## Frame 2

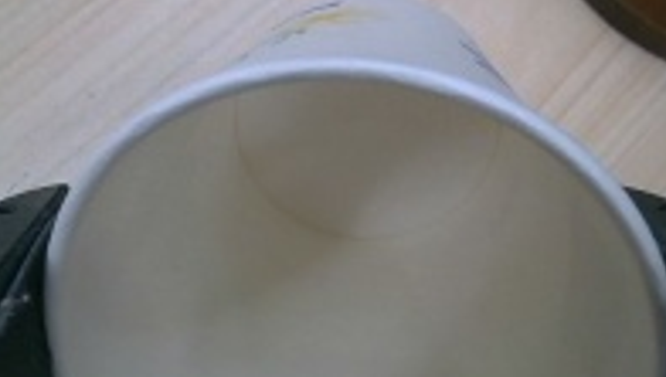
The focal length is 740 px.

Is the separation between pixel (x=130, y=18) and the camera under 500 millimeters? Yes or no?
Yes
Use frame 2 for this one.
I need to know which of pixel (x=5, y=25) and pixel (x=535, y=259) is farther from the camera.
pixel (x=5, y=25)
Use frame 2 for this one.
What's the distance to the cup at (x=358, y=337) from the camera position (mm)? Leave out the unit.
116
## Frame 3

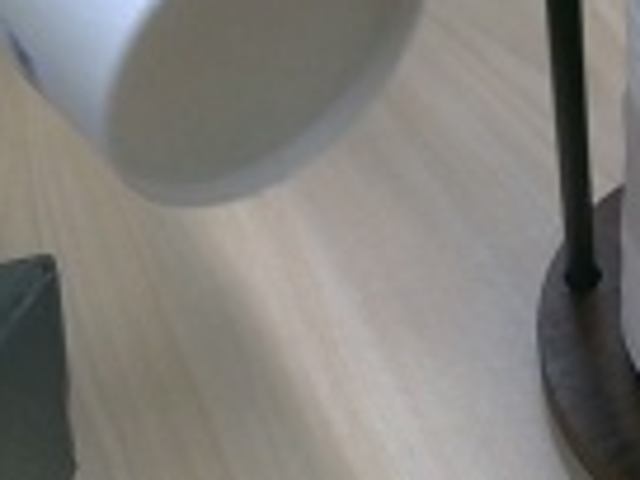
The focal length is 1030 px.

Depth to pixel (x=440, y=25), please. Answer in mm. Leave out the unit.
323
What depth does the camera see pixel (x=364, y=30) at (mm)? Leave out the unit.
153
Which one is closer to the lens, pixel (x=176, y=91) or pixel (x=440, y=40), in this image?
pixel (x=176, y=91)
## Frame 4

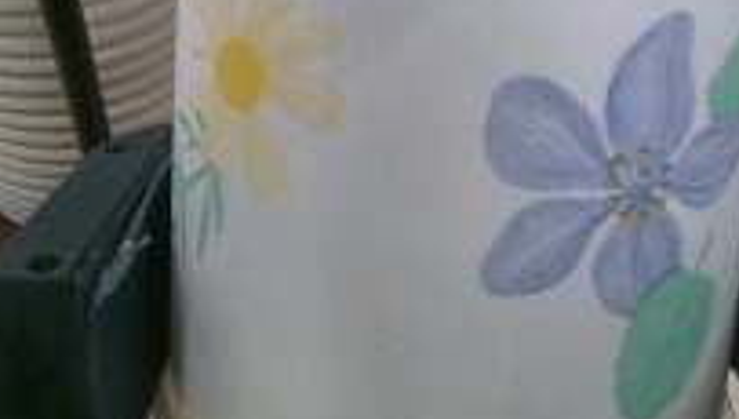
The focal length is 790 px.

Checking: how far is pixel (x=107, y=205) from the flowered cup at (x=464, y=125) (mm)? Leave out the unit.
38
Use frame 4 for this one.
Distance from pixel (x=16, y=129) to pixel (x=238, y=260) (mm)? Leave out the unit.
127
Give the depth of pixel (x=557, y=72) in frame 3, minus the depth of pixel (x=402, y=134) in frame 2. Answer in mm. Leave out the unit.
50
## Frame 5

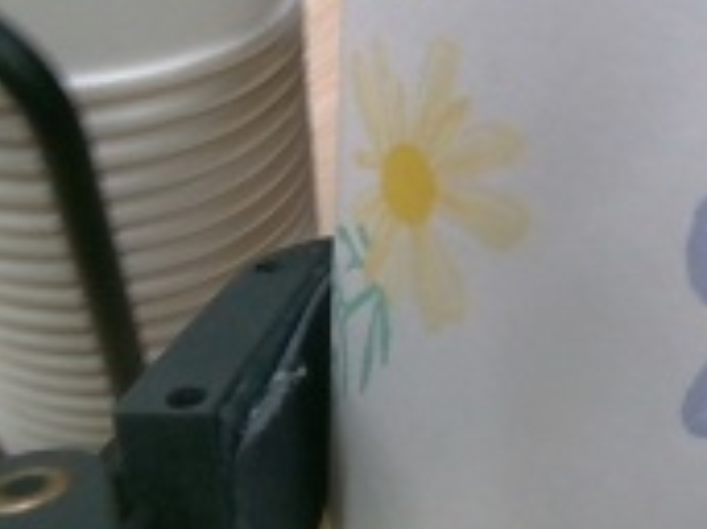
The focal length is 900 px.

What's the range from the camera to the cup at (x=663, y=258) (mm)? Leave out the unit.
50
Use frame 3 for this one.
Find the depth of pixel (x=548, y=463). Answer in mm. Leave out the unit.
221
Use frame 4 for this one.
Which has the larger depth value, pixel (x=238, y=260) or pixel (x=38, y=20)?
pixel (x=38, y=20)
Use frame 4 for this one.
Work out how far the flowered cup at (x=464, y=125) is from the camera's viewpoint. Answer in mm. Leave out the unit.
52
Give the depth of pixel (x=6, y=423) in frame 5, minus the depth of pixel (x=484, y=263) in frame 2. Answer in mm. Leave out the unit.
73
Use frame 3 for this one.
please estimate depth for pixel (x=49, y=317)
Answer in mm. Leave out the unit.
92
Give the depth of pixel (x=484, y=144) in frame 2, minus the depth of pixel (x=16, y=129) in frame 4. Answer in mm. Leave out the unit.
-31
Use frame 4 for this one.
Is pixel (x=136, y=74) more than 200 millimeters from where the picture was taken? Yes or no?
No
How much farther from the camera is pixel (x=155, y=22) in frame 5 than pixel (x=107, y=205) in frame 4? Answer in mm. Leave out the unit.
57
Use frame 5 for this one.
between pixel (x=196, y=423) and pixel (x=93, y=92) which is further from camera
pixel (x=93, y=92)
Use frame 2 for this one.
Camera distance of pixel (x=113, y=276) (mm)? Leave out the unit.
89
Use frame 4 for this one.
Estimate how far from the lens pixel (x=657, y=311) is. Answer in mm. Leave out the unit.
59
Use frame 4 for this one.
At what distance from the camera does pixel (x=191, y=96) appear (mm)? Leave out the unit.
63
